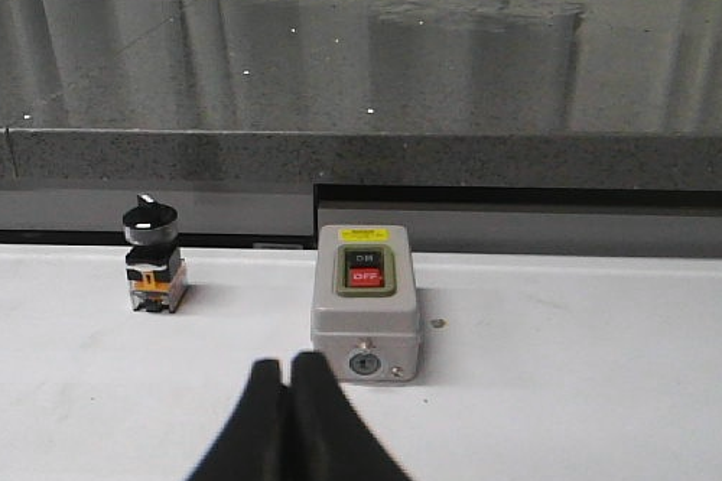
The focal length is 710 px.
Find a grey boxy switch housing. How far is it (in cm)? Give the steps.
Position in the image: (366, 325)
Opposite edges: (312, 304), (418, 304)
Size in pixels = 418 - 312 = 106 px
Real size: about 5.6 cm
Depth = focal length * real size / size in pixels = 710 * 5.6 / 106 = 37.5 cm
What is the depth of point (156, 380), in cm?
40.6
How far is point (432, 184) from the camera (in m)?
0.493
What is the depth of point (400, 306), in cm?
37.4
